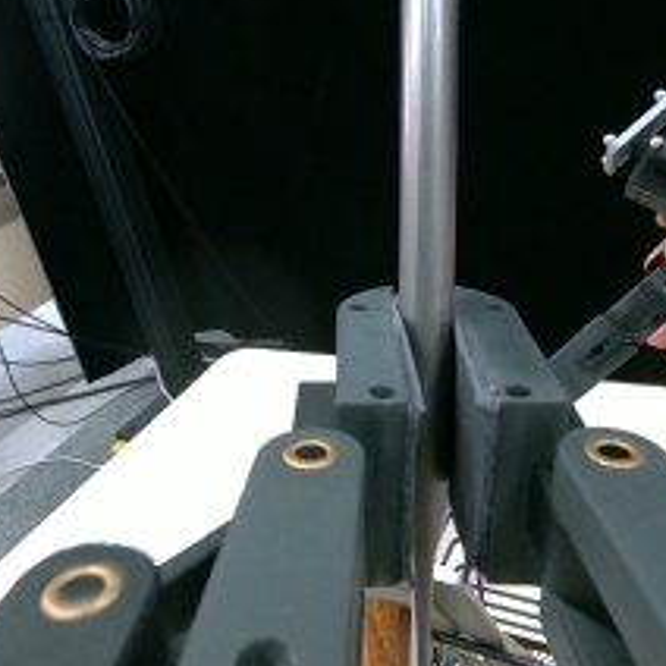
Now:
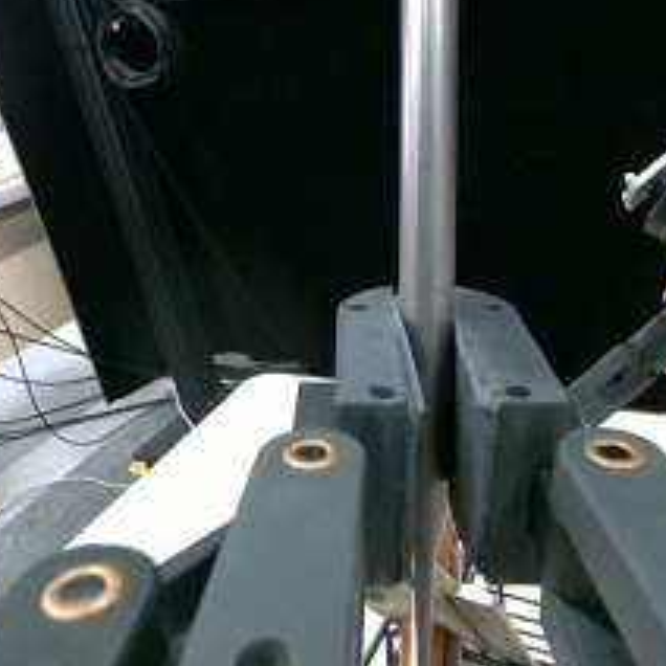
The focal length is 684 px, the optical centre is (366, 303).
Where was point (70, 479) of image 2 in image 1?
[52, 460]
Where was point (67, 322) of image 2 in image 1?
[45, 301]
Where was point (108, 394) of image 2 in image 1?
[89, 374]
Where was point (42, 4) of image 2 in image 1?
out of view
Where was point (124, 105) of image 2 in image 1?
[97, 77]
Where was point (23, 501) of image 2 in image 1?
[5, 482]
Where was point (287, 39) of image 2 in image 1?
[264, 7]
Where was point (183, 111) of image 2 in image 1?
[159, 83]
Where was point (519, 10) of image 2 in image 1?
out of view
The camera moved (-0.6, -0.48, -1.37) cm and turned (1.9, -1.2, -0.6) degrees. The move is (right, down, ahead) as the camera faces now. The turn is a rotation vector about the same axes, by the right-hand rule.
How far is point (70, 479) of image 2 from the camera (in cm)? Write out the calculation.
In image 1: (52, 460)
Lens distortion: small
Without the rotation = (52, 460) rotated by (-1.9, 1.2, 0.6) degrees = (65, 479)
Parallax in x = 65 - 70 = -5 px, too small to triangulate
Depth by eye ≈ 174.0 cm
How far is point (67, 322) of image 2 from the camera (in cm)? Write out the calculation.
In image 1: (45, 301)
Lens distortion: small
Without the rotation = (45, 301) rotated by (-1.9, 1.2, 0.6) degrees = (62, 320)
Parallax in x = 62 - 67 = -5 px, too small to triangulate
Depth by eye ≈ 180.4 cm
